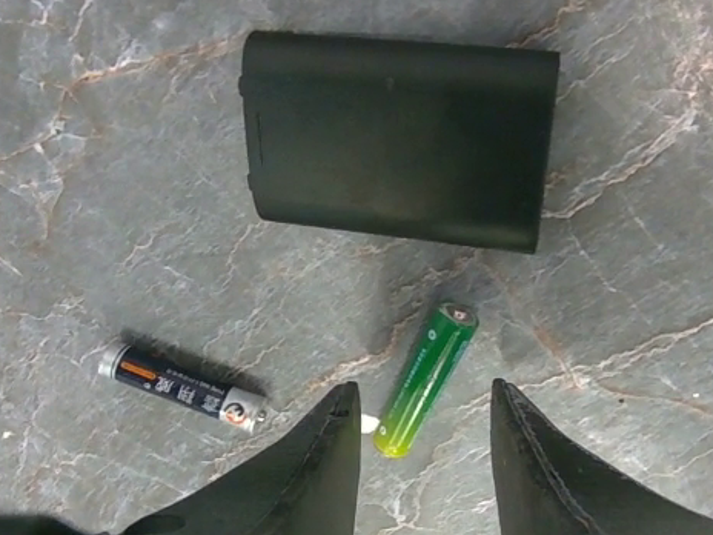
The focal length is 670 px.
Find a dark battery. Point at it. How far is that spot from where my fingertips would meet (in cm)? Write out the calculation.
Where the fingertips would meet: at (425, 398), depth ≈ 14.9 cm
Dark battery: at (148, 372), depth ≈ 16.8 cm
Ahead = object depth - fingertip depth = 16.8 - 14.9 = 1.9 cm
Right of the fingertips ≈ -7.0 cm
Down from the fingertips ≈ -0.4 cm
Distance = √(ahead² + right² + down²) = √(1.9² + (-7.0)² + (-0.4)²) = 7.3 cm
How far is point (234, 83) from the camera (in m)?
0.138
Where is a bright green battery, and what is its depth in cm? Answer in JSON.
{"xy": [451, 326], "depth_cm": 14.9}
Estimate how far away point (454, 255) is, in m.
0.150
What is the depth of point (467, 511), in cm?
18.6
